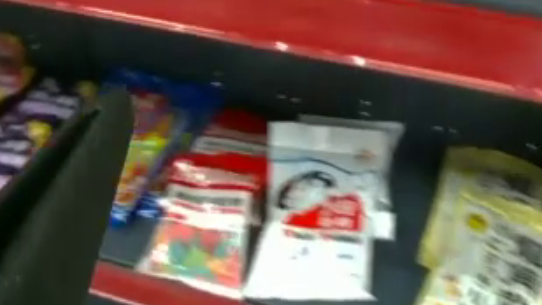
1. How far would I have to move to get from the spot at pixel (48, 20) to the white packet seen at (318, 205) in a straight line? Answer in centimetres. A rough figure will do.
50 centimetres
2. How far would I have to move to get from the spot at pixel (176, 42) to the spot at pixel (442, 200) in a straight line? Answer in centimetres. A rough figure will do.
41 centimetres
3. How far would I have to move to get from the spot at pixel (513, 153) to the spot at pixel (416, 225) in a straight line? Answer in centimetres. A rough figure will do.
17 centimetres
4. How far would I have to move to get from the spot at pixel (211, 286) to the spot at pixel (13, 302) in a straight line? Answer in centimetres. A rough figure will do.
58 centimetres
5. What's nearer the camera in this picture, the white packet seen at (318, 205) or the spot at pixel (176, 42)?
the white packet seen at (318, 205)
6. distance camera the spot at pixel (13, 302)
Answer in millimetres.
79 millimetres
